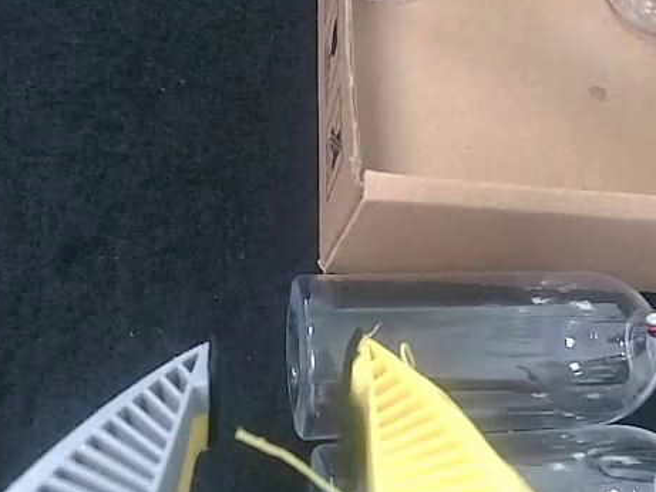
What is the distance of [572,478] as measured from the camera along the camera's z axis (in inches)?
6.25

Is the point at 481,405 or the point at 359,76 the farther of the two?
the point at 359,76

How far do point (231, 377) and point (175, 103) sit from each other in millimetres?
103

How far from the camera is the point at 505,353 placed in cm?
16.6

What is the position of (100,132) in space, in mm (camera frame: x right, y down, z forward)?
(-79, -39, 222)

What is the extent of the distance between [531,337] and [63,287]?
0.449 feet

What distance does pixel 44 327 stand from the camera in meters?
0.189

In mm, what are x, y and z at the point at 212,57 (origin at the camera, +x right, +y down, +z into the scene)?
(-43, -70, 243)

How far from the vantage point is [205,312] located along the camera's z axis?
19.9 cm

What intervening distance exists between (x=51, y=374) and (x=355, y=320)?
0.091 m

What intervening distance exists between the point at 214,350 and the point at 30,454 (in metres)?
0.058

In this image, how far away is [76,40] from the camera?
238 millimetres

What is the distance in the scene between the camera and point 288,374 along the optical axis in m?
0.187

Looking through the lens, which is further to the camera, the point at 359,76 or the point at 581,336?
the point at 359,76

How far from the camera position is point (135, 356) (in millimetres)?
189

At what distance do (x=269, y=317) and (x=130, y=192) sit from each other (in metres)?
0.064

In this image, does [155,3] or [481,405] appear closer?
[481,405]

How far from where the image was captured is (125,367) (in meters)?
0.188

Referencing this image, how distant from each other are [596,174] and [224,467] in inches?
6.50

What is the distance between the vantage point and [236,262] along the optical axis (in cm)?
20.7

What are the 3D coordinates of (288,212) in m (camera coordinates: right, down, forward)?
(-0.013, -0.011, 0.217)
